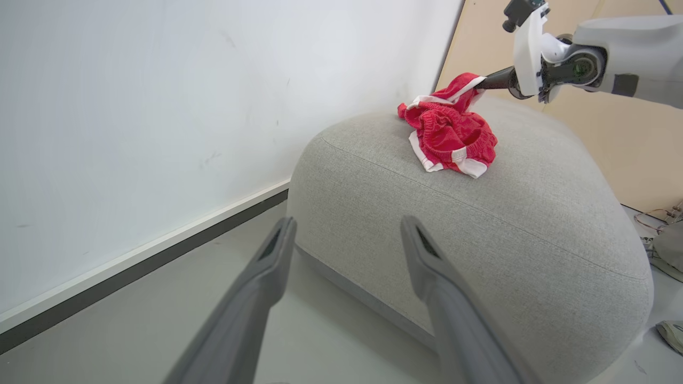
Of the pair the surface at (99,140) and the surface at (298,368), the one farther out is the surface at (298,368).
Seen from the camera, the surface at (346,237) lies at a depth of 44 centimeters.
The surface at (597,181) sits 43 centimeters from the camera.
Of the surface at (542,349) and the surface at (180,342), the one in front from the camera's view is the surface at (542,349).
